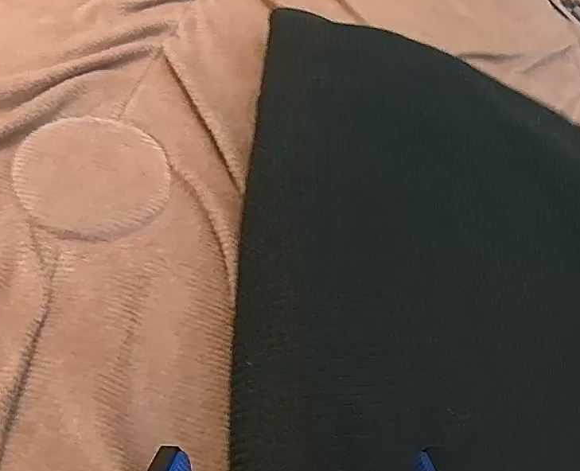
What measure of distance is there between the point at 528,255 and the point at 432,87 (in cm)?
9.4

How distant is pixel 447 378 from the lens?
0.159m

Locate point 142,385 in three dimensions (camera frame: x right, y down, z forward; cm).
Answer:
(-4.3, 4.3, 13.4)

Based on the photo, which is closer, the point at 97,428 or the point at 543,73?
the point at 97,428

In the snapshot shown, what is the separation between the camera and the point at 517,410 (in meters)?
0.168

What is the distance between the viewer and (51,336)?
0.423 feet

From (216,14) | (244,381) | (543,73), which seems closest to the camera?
(244,381)

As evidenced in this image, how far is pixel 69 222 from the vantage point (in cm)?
14.8

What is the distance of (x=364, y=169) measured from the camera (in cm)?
19.0

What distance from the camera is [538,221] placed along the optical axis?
22.3cm

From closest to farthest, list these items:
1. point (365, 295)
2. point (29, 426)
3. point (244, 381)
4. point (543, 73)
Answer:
point (29, 426) → point (244, 381) → point (365, 295) → point (543, 73)

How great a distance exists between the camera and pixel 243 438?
0.419 ft

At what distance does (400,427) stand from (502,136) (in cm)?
16.9

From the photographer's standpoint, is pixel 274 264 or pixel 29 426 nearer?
pixel 29 426

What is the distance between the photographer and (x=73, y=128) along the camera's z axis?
6.51 inches

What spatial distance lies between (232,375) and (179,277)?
3.8 cm

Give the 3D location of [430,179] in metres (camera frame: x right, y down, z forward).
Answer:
(0.058, -0.025, 0.201)

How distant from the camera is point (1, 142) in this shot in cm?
14.7

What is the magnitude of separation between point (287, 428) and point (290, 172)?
0.298 feet

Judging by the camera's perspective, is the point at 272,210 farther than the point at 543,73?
No

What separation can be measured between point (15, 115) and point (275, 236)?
103 millimetres

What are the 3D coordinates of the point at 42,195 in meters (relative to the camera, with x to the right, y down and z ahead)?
(-0.081, -0.016, 0.148)

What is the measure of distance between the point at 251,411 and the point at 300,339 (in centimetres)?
2.7
